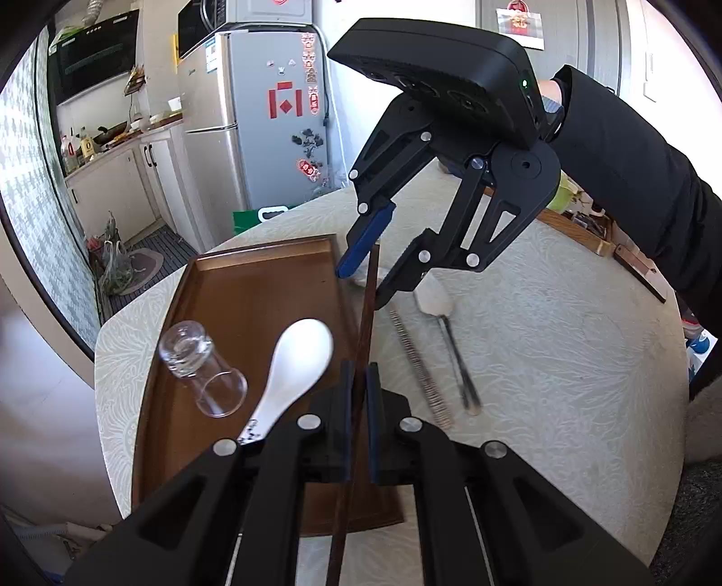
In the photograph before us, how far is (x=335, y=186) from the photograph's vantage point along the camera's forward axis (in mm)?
1056

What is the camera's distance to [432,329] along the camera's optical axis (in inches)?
9.35

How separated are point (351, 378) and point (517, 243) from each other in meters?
0.345

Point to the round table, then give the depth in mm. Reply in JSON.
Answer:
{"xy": [564, 360], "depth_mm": 203}

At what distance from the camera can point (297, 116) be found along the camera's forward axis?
29.65 inches

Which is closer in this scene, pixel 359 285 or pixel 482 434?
pixel 482 434

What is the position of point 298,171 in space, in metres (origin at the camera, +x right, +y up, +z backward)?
(-0.208, 0.443, -0.882)

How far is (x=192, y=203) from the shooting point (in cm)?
99.8

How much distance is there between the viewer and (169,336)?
0.137 m

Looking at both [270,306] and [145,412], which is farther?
[270,306]

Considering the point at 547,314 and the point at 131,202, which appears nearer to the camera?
the point at 547,314

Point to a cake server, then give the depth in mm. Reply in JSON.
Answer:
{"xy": [442, 324], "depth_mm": 239}

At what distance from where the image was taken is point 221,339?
8.66 inches

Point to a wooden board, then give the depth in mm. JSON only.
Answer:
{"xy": [582, 230], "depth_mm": 340}

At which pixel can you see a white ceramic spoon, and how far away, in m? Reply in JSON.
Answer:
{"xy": [293, 360], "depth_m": 0.186}

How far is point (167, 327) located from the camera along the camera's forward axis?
203mm

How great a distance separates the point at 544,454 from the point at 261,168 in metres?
0.921

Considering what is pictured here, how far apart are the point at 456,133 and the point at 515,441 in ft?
0.682

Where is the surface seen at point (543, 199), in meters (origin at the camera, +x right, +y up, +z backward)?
(0.091, 0.049, -0.108)

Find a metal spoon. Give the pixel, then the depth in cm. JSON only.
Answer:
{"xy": [420, 360], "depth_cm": 21.5}

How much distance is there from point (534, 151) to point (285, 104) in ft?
2.815

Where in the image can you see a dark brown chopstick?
(367, 306)

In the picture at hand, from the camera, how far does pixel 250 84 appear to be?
0.569 m
